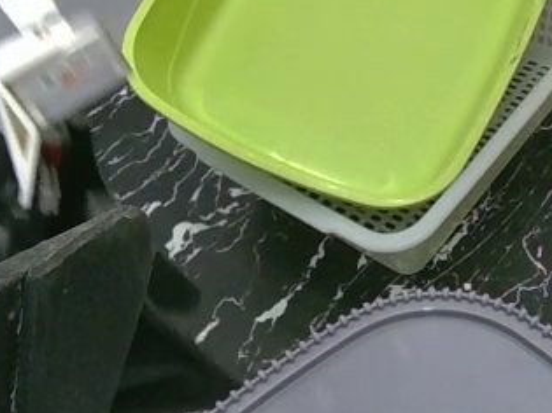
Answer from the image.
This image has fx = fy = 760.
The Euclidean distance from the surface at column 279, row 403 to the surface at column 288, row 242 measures 41.8cm.
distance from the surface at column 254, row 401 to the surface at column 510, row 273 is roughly 38.4cm
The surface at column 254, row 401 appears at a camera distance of 24.9cm.
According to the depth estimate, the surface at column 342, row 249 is 64.4cm from the camera.
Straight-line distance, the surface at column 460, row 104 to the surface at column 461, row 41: 6.4cm.
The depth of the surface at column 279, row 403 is 24.9cm.
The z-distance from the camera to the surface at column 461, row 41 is 63.8cm.
